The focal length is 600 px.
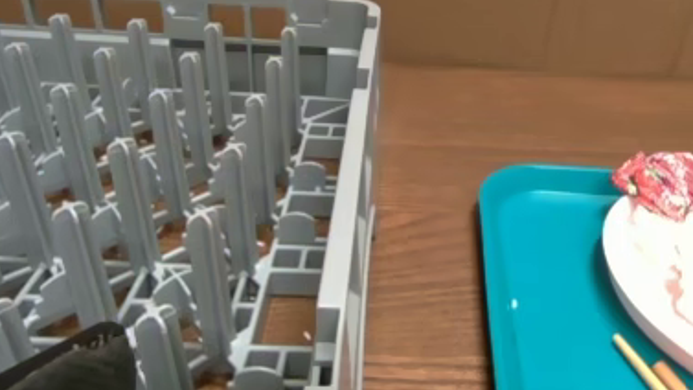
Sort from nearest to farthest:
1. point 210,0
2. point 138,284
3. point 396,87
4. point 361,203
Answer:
point 361,203 < point 138,284 < point 210,0 < point 396,87

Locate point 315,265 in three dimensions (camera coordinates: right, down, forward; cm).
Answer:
(-1.6, 3.9, 34.3)

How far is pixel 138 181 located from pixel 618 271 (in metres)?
0.255

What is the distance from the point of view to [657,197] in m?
0.360

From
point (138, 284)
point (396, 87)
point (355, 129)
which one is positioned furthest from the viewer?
point (396, 87)

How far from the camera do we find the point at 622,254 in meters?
0.335

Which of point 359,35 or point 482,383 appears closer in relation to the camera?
point 482,383

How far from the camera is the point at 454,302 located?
33.5cm

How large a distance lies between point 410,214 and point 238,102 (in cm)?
18.3

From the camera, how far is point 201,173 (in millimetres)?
418

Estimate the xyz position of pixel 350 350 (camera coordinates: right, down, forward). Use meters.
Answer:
(0.002, 0.053, 0.211)

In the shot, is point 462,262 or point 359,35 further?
point 359,35

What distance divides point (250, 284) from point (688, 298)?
0.240 meters

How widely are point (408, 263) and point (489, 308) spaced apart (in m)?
0.065

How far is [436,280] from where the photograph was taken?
1.143 feet

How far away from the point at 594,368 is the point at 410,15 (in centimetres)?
39.3

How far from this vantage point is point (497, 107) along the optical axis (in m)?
0.529

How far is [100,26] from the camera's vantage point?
474 mm

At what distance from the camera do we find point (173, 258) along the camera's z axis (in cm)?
34.0

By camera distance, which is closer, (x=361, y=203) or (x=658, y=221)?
(x=361, y=203)

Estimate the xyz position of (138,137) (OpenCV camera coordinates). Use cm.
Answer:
(-15.4, -4.4, 46.8)

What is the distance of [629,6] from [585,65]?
0.073 m

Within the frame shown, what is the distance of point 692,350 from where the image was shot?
0.923 feet
